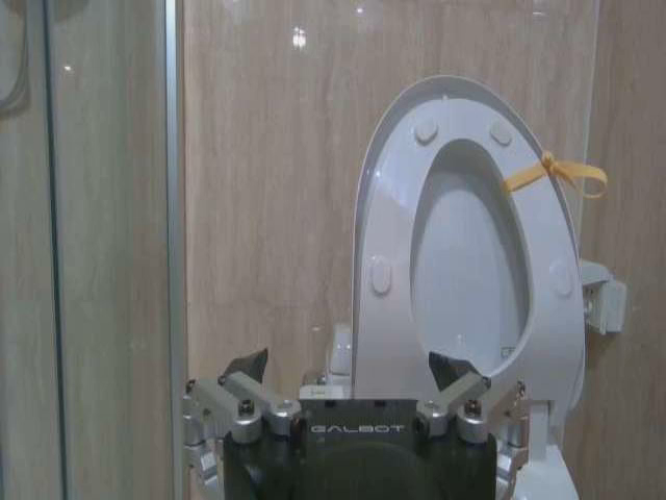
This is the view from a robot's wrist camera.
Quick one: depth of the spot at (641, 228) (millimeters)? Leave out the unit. 727
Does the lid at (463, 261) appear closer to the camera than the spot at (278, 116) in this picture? yes
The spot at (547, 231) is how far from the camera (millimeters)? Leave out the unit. 529
